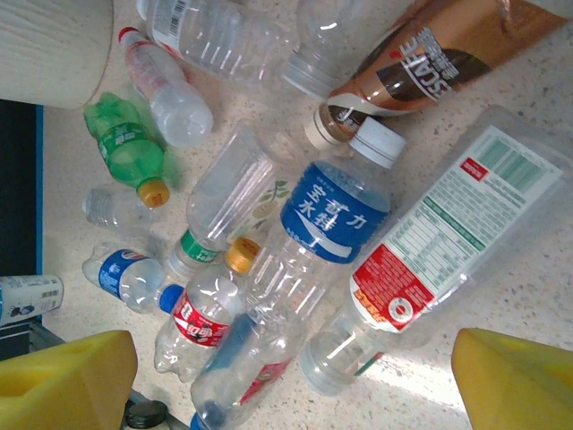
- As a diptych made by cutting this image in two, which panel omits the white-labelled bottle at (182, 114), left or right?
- Right
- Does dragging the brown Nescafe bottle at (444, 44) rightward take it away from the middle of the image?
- Yes
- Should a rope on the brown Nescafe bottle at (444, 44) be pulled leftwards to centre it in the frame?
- Yes
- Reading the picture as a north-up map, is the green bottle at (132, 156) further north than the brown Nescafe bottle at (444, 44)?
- No
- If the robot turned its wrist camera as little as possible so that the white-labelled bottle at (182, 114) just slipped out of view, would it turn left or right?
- Right
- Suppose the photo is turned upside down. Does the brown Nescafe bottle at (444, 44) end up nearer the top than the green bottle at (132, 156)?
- No
